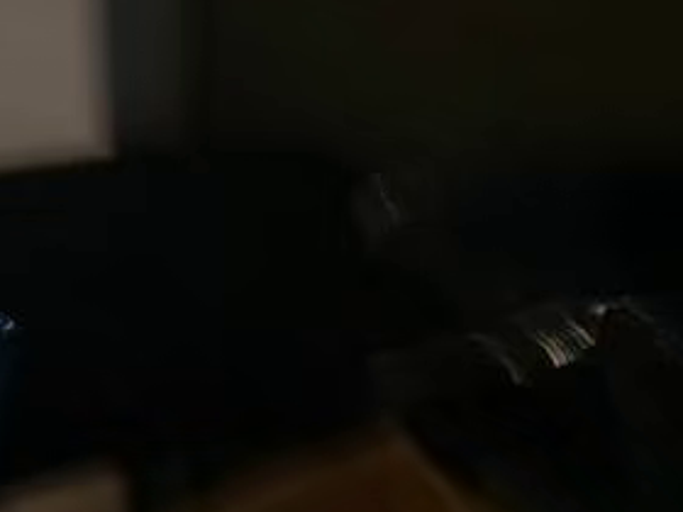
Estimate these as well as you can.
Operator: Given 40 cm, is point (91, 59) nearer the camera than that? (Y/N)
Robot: N.
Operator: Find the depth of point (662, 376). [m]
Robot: Roughly 0.099 m.
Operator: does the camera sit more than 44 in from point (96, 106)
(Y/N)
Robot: N.
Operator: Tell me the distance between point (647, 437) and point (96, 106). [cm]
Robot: Roughly 49.0 cm.
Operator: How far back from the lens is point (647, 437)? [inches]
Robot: Roughly 4.0 in.
